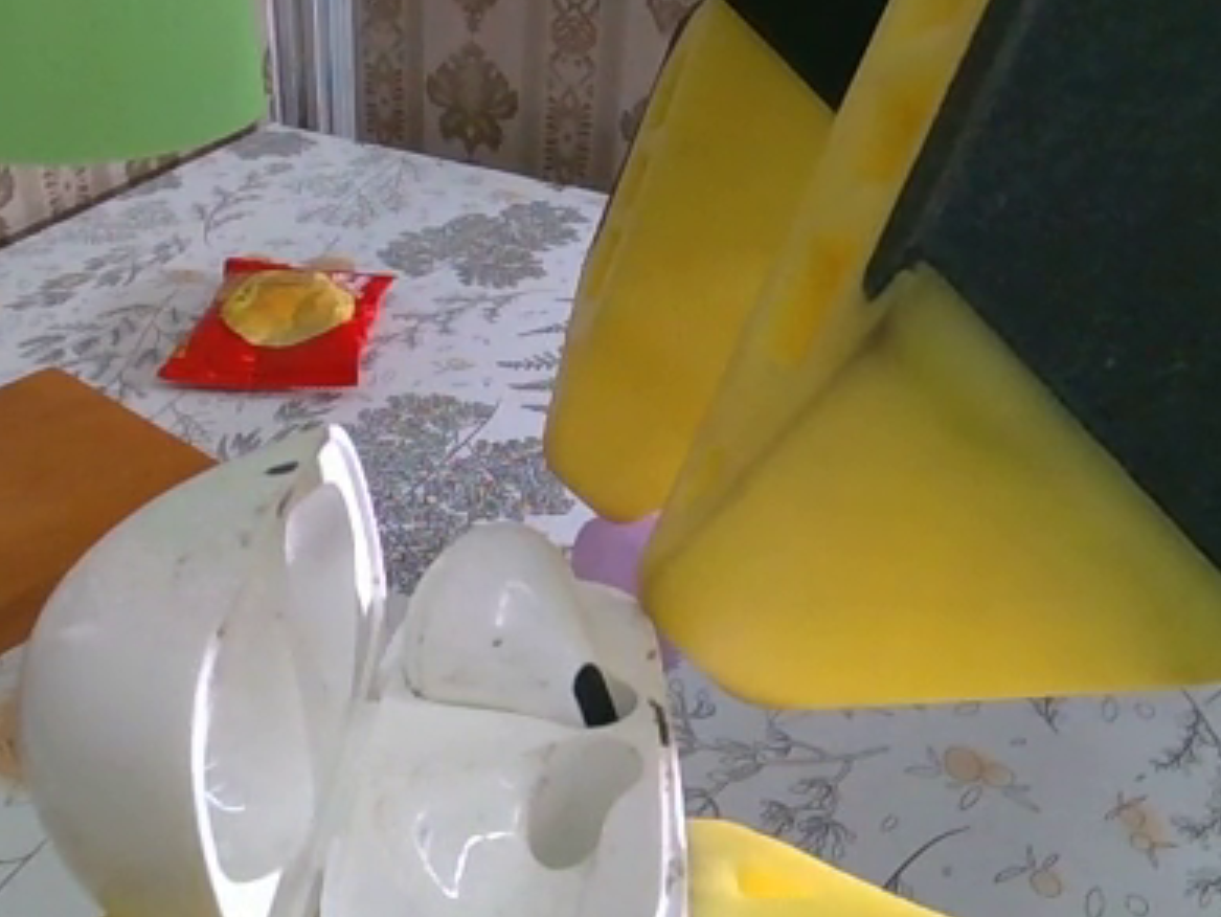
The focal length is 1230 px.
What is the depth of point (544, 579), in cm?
8.7
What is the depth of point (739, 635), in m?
0.089
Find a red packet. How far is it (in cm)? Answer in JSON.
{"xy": [274, 312], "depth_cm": 54.8}
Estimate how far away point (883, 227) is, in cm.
7.6
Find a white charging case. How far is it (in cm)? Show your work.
Pixel: (494, 915)
Endpoints: (39, 813), (679, 813)
Apparent span = 679 - 39 = 640 px
True span: about 3.5 cm
Depth = focal length * true span / apparent span = 1230 * 3.5 / 640 = 6.7 cm
